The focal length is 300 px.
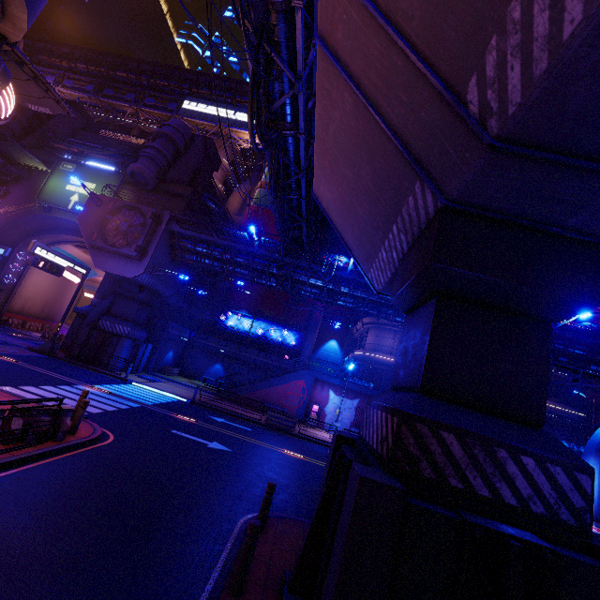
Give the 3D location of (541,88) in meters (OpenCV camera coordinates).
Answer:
(2.68, -2.35, 3.33)

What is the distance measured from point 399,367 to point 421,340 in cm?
121

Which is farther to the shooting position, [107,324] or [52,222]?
[52,222]

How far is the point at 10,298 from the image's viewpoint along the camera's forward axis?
33656 millimetres

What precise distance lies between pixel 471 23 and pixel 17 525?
34.0 feet

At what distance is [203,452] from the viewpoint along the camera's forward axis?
12086 millimetres

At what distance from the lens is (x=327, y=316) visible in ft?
161

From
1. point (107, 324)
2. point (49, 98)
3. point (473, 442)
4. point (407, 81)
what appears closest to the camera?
point (473, 442)

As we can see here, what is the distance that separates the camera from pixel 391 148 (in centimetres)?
621

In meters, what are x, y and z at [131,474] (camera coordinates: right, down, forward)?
(-4.73, 4.92, 8.44)

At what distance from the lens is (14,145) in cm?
2677

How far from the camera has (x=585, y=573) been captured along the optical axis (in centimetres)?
376

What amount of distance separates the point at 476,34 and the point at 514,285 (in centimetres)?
377

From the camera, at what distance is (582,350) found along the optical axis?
22453 millimetres

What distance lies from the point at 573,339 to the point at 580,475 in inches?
957

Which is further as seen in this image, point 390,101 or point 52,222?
point 52,222

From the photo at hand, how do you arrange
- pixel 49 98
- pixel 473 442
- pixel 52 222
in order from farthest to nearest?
pixel 52 222
pixel 49 98
pixel 473 442

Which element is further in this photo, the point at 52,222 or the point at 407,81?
the point at 52,222

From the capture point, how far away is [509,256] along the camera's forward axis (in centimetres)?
539

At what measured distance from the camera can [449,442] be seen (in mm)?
4625

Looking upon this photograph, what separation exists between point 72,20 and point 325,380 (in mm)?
107433

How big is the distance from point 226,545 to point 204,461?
16.2 feet

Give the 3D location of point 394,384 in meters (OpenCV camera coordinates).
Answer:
(2.18, 1.96, 6.93)
